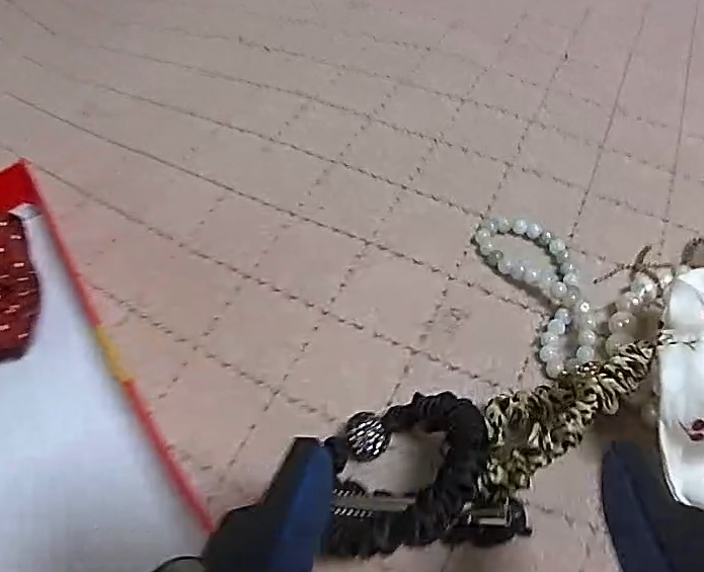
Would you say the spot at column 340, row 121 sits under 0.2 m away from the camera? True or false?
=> False.
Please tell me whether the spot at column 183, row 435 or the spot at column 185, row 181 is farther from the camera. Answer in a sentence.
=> Checking the spot at column 183, row 435 against the spot at column 185, row 181, the farther from the camera turns out to be the spot at column 185, row 181.
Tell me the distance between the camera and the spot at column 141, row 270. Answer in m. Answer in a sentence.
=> The estimated depth of the spot at column 141, row 270 from the camera is 0.236 m.
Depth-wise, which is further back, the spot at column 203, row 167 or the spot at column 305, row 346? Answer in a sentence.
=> Of the two, the spot at column 203, row 167 and the spot at column 305, row 346, the farther is the spot at column 203, row 167.
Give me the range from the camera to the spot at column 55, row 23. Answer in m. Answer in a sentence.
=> From the look of it, the spot at column 55, row 23 is 0.424 m from the camera.
